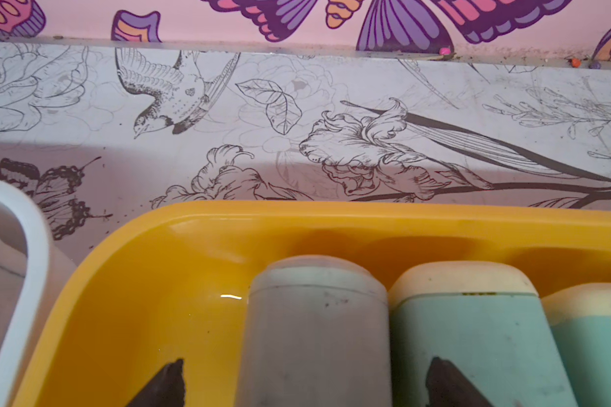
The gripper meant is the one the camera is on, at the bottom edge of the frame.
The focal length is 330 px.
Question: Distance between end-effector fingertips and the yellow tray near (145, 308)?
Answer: 0.109 metres

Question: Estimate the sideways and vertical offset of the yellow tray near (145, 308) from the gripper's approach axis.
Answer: left: 0.082 metres, down: 0.035 metres

